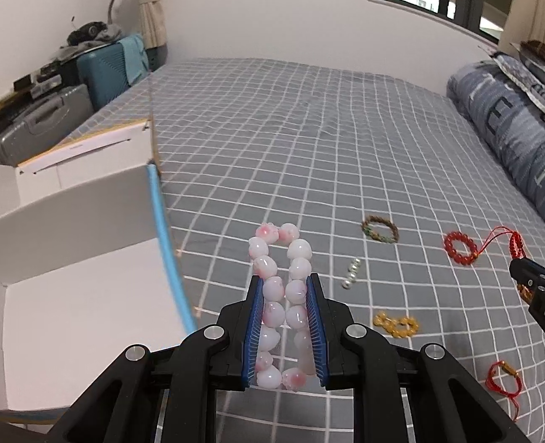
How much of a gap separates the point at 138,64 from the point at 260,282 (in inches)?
49.79

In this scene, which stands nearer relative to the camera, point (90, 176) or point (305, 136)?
point (90, 176)

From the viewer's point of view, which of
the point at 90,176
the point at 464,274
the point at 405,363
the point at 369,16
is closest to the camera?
the point at 405,363

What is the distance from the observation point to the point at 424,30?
2.506 feet

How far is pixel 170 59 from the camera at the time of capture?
3.564 ft

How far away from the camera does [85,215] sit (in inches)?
10.34

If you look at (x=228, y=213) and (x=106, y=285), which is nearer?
(x=106, y=285)

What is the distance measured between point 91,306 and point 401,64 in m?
1.332

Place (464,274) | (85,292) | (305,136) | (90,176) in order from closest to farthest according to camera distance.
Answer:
(85,292) → (464,274) → (90,176) → (305,136)

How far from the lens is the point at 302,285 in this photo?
0.118m

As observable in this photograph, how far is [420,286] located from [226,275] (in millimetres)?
257

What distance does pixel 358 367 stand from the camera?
0.062 metres

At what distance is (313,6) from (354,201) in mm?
976

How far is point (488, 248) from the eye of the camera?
35.3 centimetres

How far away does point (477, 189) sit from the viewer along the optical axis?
504 mm

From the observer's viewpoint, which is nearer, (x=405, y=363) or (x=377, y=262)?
(x=405, y=363)

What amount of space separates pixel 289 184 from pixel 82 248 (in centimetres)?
35.7

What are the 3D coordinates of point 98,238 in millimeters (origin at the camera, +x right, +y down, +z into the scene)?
(-237, 23, 294)

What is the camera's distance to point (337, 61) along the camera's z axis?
0.981 metres

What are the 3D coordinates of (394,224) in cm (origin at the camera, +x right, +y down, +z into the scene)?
(19.4, 0.4, 38.2)

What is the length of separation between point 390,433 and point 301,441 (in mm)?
208

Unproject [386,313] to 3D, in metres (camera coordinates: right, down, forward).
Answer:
(0.136, 0.110, 0.276)

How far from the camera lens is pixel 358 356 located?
0.066 meters
